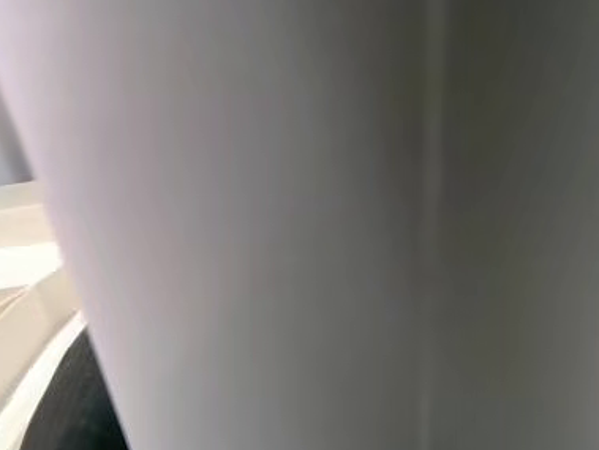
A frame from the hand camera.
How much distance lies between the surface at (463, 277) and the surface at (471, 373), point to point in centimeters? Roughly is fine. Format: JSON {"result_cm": 1}
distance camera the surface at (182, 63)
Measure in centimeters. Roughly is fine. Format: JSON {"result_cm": 4}
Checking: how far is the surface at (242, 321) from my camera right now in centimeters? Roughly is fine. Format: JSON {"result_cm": 5}
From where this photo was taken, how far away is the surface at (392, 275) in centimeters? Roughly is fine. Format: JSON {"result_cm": 5}
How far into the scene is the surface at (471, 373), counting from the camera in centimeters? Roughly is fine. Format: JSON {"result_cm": 6}
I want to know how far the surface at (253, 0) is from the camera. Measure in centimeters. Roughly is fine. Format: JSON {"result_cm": 4}
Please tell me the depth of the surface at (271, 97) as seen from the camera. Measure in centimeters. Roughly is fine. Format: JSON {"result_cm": 4}
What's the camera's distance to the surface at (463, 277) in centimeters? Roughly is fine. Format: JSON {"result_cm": 5}
